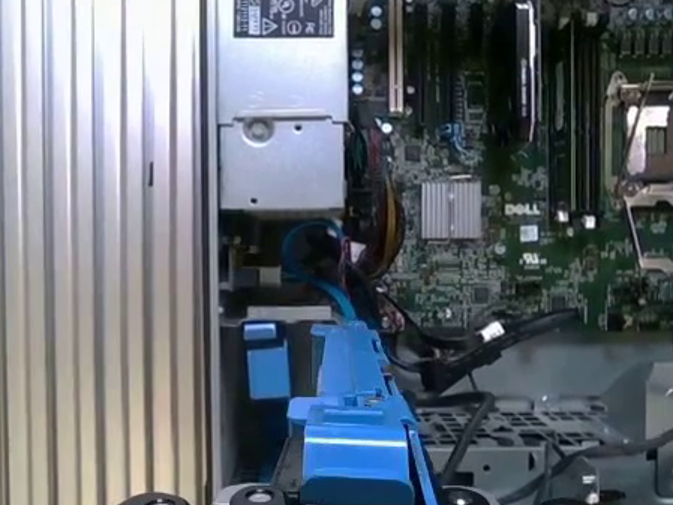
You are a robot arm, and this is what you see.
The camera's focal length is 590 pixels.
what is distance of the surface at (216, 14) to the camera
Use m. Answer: Around 0.296 m.
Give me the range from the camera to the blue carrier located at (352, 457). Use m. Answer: Around 0.104 m.
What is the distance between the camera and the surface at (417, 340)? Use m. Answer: Around 0.447 m.
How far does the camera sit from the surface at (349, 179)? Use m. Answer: Around 0.428 m.
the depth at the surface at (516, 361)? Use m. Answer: Around 0.464 m.
